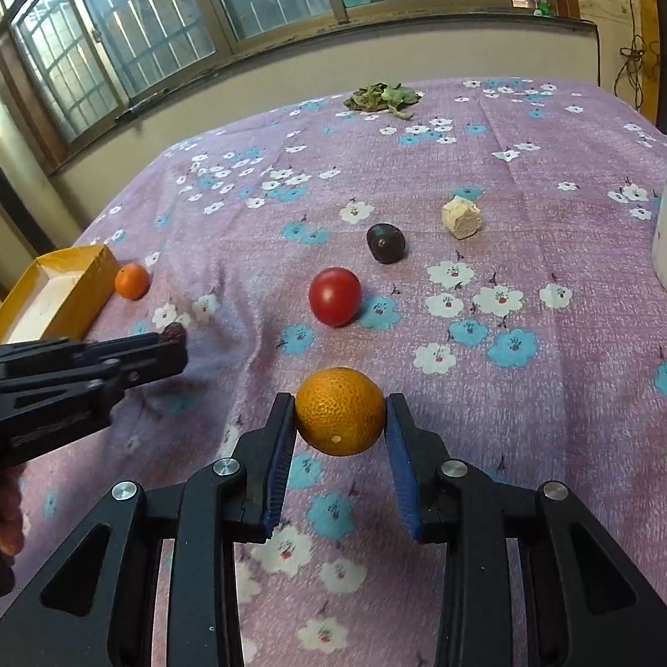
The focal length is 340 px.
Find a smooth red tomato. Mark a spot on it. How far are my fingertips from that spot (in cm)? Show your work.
Where the fingertips would meet: pixel (338, 408), depth: about 12.9 cm
Smooth red tomato: pixel (335, 296), depth: about 17.9 cm
Forward = object depth - fingertip depth = 17.9 - 12.9 = 5.0 cm
Right of the fingertips: about -0.2 cm
Down from the fingertips: about -4.6 cm
Distance = sqrt(forward^2 + right^2 + down^2) = sqrt(5.0^2 + (-0.2)^2 + (-4.6)^2) = 6.8 cm
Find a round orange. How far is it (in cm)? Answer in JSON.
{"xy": [340, 419], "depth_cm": 10.4}
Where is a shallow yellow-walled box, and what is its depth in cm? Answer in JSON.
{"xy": [88, 299], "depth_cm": 27.7}
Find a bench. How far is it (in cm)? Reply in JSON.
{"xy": [534, 416], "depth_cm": 12.9}
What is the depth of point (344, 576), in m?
0.109
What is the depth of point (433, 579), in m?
0.099
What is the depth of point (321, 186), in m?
0.307
